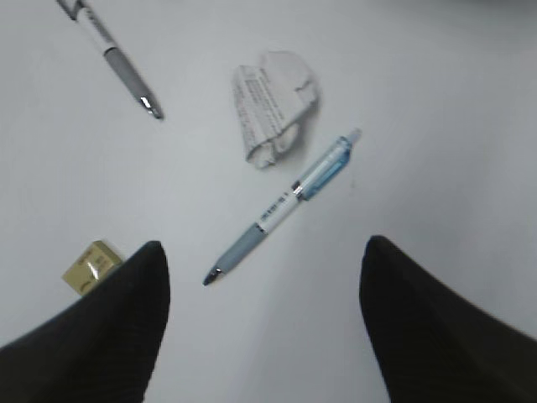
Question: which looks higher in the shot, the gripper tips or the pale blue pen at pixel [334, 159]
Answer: the pale blue pen at pixel [334, 159]

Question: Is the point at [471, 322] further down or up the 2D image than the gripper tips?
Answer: down

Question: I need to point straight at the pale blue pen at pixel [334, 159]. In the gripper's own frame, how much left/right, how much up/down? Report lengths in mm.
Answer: right: 47 mm, down: 22 mm

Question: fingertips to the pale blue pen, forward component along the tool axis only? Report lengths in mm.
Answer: about 149 mm

